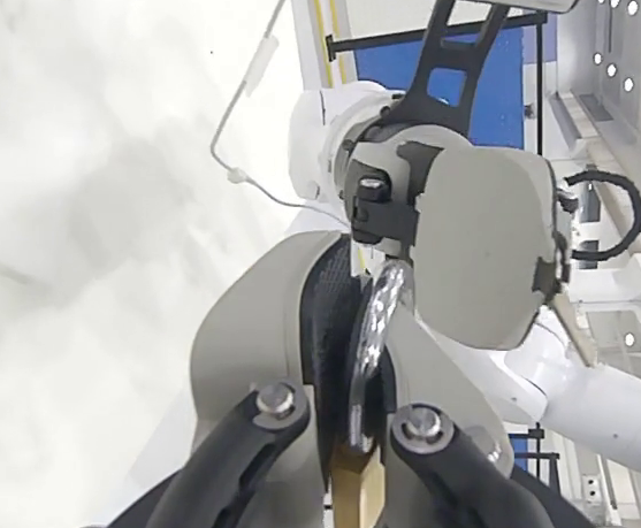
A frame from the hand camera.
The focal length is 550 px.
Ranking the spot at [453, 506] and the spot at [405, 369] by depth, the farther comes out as the spot at [405, 369].
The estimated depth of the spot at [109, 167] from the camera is 33 cm.
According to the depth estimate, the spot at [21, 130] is 27 cm from the camera.
